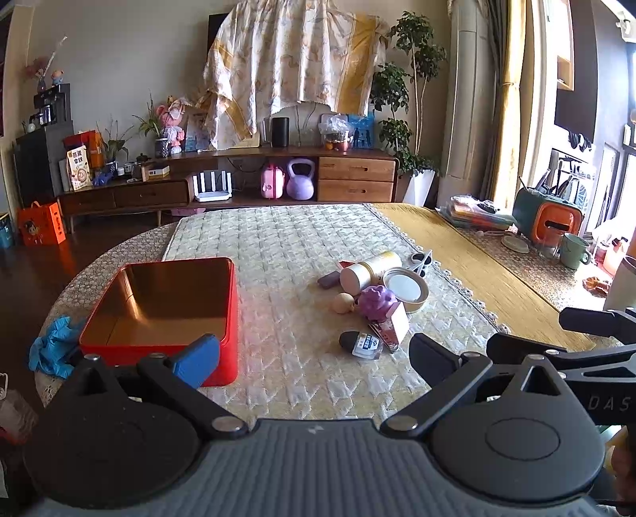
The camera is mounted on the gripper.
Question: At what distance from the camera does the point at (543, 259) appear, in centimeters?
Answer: The point at (543, 259) sits about 61.2 centimeters away.

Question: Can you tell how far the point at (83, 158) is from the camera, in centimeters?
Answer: Maybe 165.6 centimeters.

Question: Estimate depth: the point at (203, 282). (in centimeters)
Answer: Its depth is about 43.3 centimeters.

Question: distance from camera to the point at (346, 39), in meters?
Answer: Close to 1.585 meters.

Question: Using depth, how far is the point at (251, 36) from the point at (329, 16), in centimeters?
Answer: About 54.4 centimeters apart.

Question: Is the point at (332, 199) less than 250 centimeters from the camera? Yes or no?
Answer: Yes.

